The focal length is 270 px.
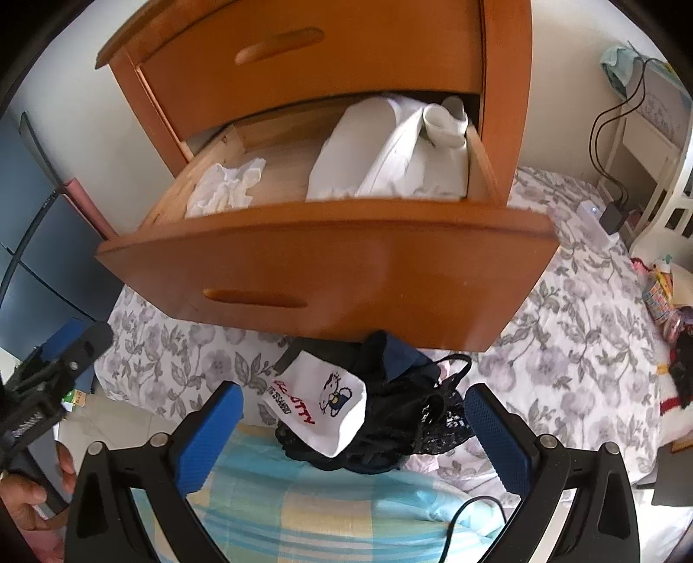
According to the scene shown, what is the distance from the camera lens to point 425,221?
10.4 centimetres

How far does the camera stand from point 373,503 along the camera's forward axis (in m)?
0.161

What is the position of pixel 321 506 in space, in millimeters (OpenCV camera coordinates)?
(-22, 150, 156)

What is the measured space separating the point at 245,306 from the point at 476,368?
291mm

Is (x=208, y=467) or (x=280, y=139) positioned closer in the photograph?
(x=208, y=467)

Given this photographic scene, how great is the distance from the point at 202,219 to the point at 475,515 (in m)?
0.343

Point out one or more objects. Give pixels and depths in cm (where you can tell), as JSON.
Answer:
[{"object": "floral bed", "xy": [563, 325], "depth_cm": 31.5}, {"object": "white garment", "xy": [329, 407]}]

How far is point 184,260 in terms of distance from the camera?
16.2 centimetres

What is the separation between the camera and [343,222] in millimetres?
114

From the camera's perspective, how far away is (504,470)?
2.59 inches

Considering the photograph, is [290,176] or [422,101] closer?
[422,101]

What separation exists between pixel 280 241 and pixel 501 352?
0.326m

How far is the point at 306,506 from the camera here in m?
0.154

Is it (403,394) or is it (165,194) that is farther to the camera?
(165,194)

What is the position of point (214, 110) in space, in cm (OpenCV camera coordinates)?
(-16.8, -23.9, 22.8)

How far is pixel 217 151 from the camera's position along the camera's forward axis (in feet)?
1.073

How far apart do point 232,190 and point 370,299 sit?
0.249 meters

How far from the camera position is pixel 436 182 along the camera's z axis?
0.236m
